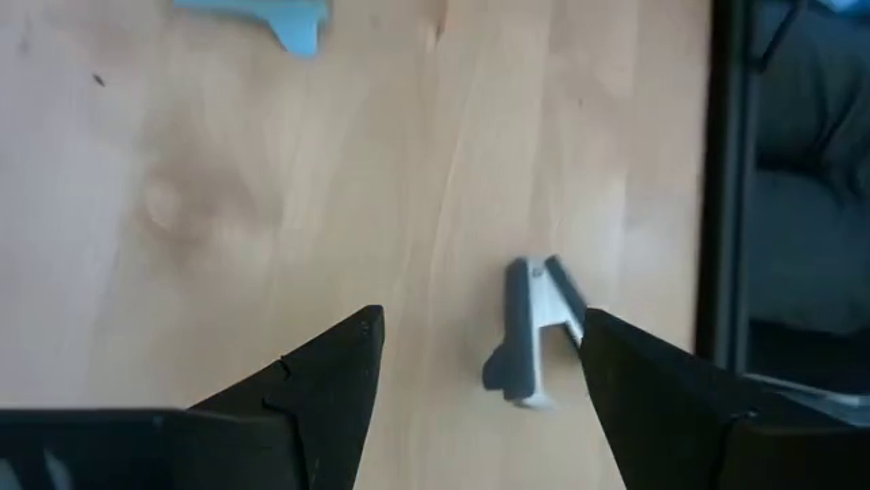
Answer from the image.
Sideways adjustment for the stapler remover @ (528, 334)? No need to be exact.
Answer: 2 cm to the right
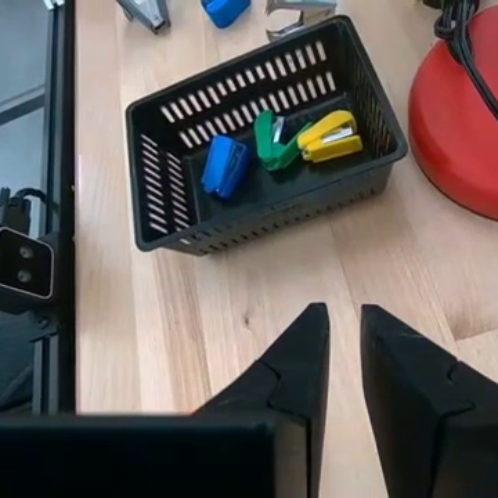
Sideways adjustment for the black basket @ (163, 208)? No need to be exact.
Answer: 10 cm to the left
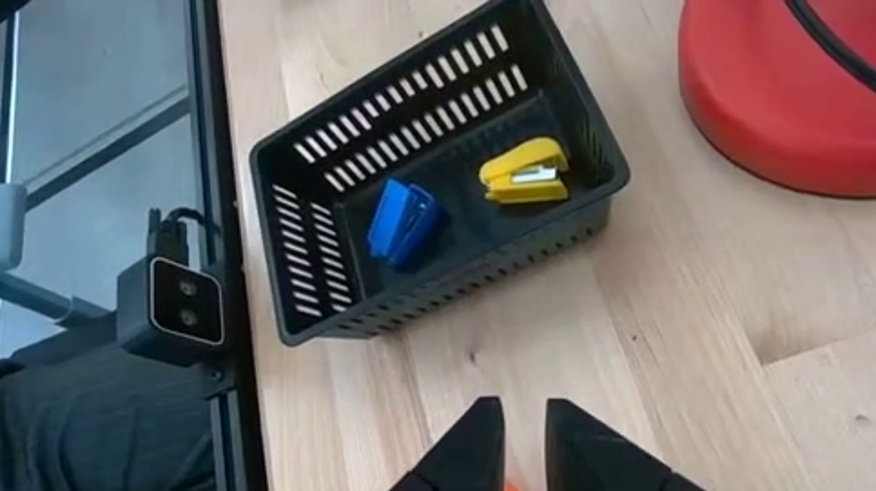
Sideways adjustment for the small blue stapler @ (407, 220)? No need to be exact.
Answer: 4 cm to the left
